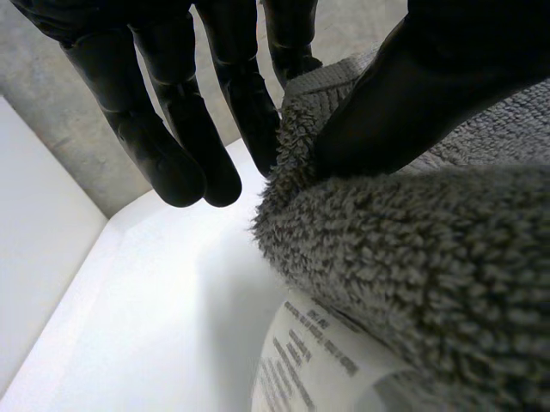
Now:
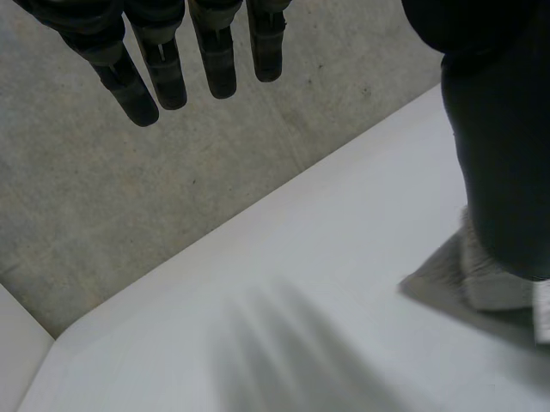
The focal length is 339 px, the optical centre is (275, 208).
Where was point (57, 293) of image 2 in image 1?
[108, 173]
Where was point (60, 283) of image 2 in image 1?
[112, 163]
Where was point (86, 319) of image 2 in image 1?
[138, 202]
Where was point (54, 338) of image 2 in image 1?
[108, 218]
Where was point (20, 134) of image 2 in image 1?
out of view
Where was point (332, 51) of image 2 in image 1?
out of view
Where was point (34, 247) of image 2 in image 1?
[84, 121]
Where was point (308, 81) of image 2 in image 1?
out of view
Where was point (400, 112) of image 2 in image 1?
out of view
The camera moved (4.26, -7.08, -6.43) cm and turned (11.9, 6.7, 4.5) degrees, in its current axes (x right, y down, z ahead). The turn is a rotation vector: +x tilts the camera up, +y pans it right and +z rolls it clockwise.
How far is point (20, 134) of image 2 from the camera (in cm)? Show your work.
In image 1: out of view, so can't triangulate
Depth ≈ 53.8 cm
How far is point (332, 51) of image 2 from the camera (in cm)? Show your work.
In image 1: out of view, so can't triangulate
Depth ≈ 69.8 cm
